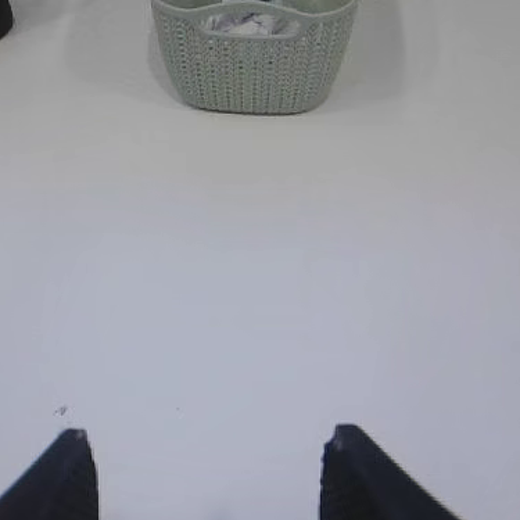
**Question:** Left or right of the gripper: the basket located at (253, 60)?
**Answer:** Right

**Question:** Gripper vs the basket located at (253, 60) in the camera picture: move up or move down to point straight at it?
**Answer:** Up

